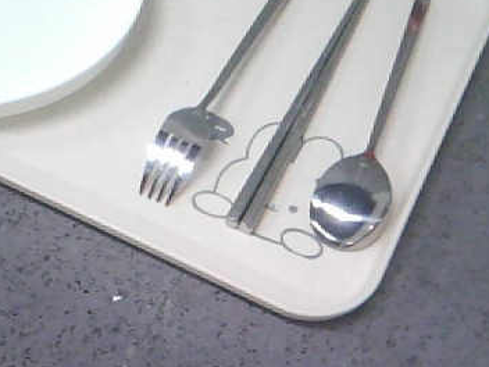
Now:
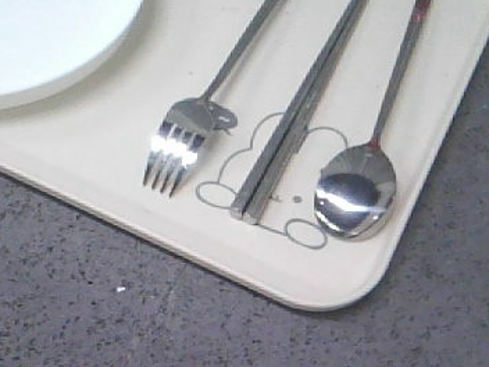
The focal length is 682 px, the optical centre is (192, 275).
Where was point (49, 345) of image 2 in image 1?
[45, 354]
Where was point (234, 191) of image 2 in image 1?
[230, 200]
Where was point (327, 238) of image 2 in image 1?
[322, 248]
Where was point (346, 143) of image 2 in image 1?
[342, 153]
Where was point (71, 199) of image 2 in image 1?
[67, 208]
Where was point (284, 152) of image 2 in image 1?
[280, 161]
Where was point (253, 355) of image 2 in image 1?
[249, 364]
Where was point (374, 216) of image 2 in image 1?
[369, 225]
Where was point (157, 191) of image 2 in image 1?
[153, 200]
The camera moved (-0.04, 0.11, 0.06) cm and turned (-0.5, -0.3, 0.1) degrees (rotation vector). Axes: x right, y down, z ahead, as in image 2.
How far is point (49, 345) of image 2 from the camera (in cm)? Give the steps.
In image 1: (45, 354)
Lens distortion: small
Without the rotation = (45, 354) rotated by (0.5, 0.3, -0.1) degrees = (49, 348)
Parallax in y = 348 - 345 = 3 px, too small to triangulate
Depth by eye ≈ 29.4 cm
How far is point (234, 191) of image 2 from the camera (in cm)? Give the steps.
In image 1: (230, 200)
Lens distortion: small
Without the rotation = (230, 200) rotated by (0.5, 0.3, -0.1) degrees = (233, 194)
Parallax in y = 194 - 191 = 3 px, too small to triangulate
Depth by eye ≈ 33.3 cm
